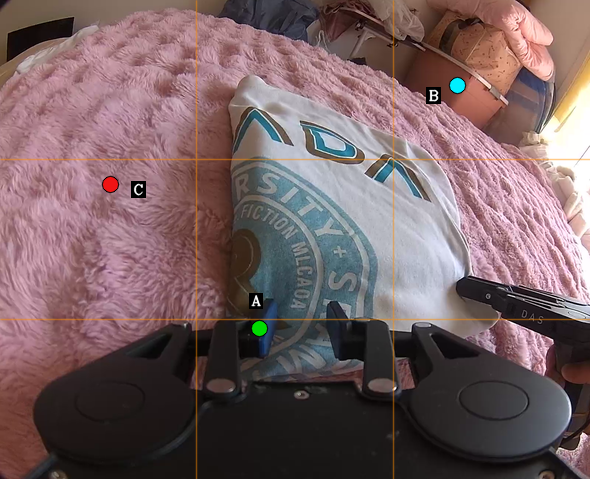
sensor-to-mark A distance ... 0.098 metres.
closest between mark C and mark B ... Mark C.
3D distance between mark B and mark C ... 1.595 metres.
